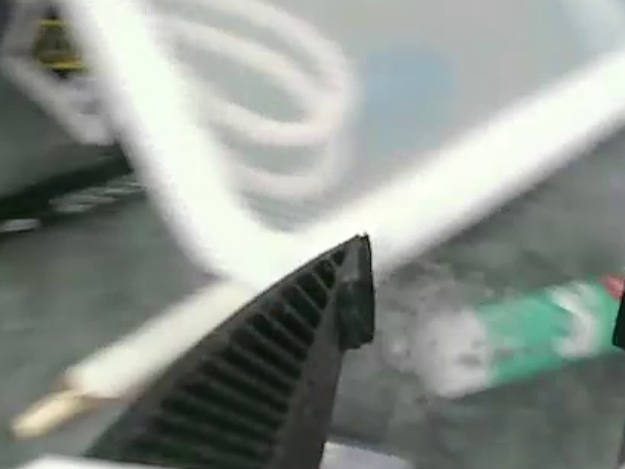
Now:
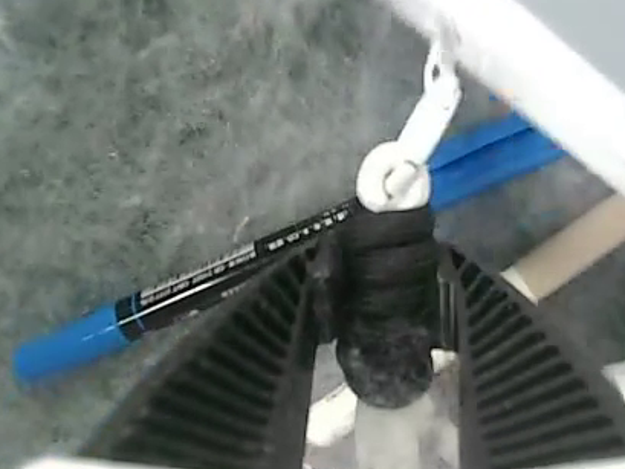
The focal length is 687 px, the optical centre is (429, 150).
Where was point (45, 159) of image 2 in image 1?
out of view
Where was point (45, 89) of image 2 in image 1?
out of view
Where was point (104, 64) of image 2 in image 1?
out of view
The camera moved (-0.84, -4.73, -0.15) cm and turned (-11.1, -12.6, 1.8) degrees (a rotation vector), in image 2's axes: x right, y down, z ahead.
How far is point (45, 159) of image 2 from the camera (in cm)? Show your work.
Same point in image 1: out of view, so can't triangulate
Depth by eye ≈ 16.1 cm
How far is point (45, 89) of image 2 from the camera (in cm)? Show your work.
Same point in image 1: out of view, so can't triangulate
Depth by eye ≈ 16.0 cm
